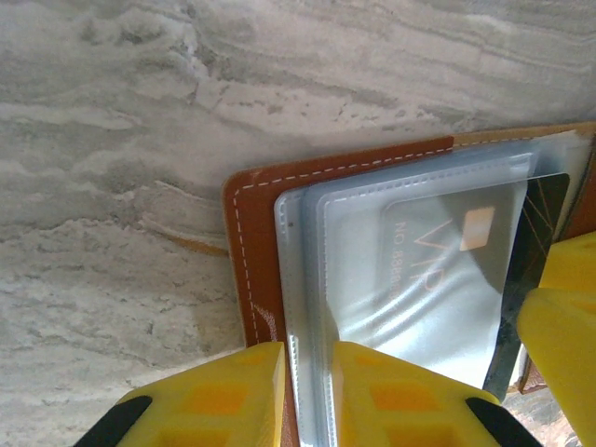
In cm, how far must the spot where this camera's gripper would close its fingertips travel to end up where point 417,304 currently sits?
3.3

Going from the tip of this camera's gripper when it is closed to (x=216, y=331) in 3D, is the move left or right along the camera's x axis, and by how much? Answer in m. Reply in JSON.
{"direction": "left", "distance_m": 0.024}

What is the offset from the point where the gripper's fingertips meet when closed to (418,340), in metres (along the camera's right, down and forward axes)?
(0.031, -0.002, 0.010)

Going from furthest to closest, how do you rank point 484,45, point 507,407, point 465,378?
point 507,407 > point 465,378 > point 484,45

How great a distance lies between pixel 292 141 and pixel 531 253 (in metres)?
0.071

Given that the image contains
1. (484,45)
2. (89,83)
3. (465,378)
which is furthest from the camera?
(465,378)

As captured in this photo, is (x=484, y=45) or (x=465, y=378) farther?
(x=465, y=378)

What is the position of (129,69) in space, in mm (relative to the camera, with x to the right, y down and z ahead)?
(-31, -28, 65)

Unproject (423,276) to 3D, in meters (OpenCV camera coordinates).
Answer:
(0.031, 0.013, 0.094)

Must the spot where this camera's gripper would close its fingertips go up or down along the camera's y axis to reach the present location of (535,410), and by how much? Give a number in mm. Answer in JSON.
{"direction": "down", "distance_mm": 53}

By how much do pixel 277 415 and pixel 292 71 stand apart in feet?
0.236

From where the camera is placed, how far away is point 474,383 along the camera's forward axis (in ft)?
0.385

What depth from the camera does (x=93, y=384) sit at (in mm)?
90

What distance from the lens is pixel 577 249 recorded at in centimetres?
10.5

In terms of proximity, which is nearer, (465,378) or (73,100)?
(73,100)

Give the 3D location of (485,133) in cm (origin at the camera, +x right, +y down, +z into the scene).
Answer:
(4.7, -2.3, 9.4)

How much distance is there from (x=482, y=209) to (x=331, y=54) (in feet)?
0.168

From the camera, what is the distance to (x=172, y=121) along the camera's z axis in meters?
0.070

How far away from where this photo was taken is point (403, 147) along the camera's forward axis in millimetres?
86

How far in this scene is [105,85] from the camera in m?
0.064

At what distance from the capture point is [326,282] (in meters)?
0.085

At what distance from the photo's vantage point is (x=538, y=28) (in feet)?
0.285

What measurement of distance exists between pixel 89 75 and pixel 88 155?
14 millimetres

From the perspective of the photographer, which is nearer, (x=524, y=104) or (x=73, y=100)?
(x=73, y=100)

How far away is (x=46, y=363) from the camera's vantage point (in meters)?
0.083

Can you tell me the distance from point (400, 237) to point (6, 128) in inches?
3.18
